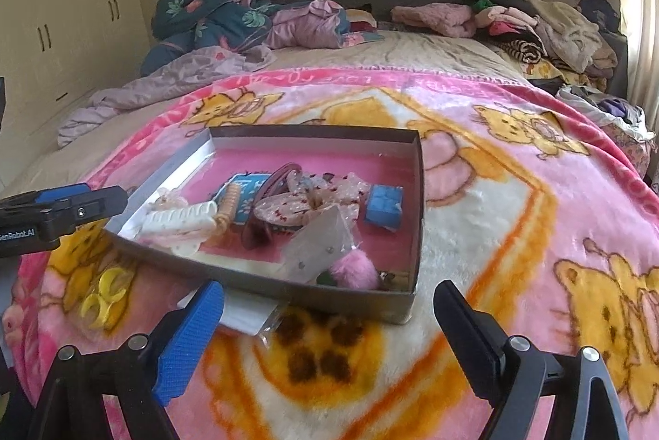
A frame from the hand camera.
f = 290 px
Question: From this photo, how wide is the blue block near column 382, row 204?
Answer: Roughly 3.1cm.

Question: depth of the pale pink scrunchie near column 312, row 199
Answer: Roughly 26.3cm.

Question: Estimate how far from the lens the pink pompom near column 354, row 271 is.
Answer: Roughly 18.5cm.

